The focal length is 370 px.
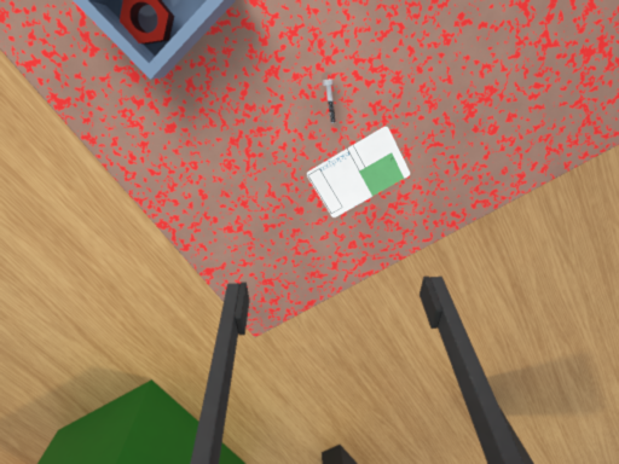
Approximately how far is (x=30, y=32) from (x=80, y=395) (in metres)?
1.54

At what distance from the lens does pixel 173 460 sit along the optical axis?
1.31m

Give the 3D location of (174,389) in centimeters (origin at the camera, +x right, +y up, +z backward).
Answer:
(-52.7, -61.7, -144.8)

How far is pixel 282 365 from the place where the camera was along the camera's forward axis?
1.43 metres

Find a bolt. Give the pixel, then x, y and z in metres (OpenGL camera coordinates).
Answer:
(330, 100), at (0.018, 0.113, -0.319)

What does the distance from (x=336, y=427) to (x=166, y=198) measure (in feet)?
5.02

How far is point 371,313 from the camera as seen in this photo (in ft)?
4.41

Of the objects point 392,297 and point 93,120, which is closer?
point 93,120

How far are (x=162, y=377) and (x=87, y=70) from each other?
1364 mm

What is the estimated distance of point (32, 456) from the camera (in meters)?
1.56

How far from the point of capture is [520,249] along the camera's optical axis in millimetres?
1261

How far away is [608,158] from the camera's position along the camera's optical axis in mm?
1140

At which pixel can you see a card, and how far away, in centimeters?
(359, 172), 35.3 centimeters

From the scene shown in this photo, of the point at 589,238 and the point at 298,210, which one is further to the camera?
the point at 589,238

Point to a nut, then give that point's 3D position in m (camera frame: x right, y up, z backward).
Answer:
[134, 25], at (-0.132, 0.155, -0.279)

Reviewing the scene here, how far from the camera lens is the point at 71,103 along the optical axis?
315 mm

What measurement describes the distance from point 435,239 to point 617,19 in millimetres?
238

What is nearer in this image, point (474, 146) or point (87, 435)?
point (474, 146)

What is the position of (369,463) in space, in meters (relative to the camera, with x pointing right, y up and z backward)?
(0.275, -1.065, -1.704)

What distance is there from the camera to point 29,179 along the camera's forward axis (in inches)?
42.25
